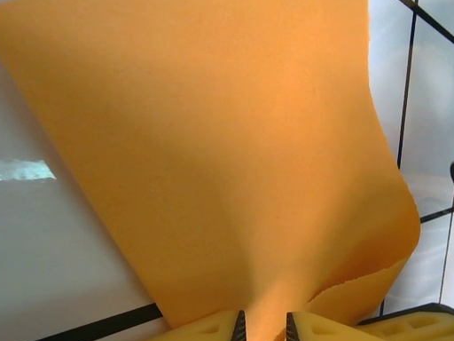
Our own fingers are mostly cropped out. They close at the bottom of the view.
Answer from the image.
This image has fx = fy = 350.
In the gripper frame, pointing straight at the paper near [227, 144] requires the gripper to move up.
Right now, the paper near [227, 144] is 5 cm from the gripper tips.
